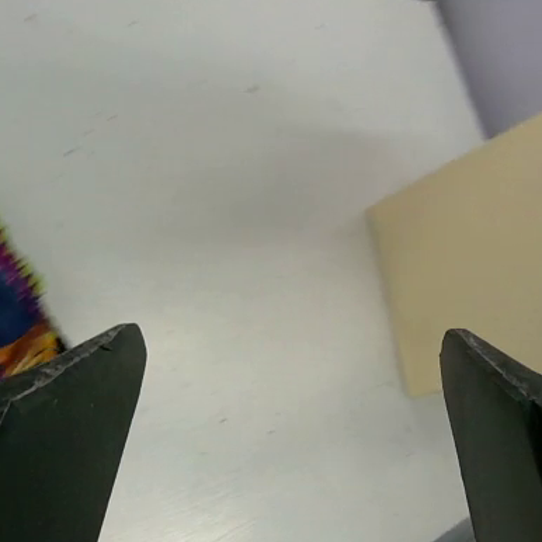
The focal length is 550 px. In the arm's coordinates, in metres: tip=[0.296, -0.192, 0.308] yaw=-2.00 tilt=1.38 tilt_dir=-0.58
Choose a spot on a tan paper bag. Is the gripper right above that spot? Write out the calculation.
Tan paper bag: pixel (521, 245)
Going straight down, the gripper lands at: (44, 454)
Gap right in the picture ≈ 0.293 m
Gap up in the picture ≈ 0.167 m
Picture right, in the arm's axes = (cos(yaw), sin(yaw)) = (cos(-2.00), sin(-2.00)) = (-0.416, -0.909)
Picture up, in the arm's axes = (-sin(yaw), cos(yaw)) = (0.909, -0.416)
Move = gap right × picture right + gap up × picture up = 0.293 × (-0.416, -0.909) + 0.167 × (0.909, -0.416) = (0.030, -0.336) m
Target = tip + move = (0.296, -0.192) + (0.030, -0.336) = (0.326, -0.528) m
Distance to move = √(0.030² + (-0.336)²) = 0.337 m
Lined up (within 0.02 m)? 0.337 ≥ 0.02, so no
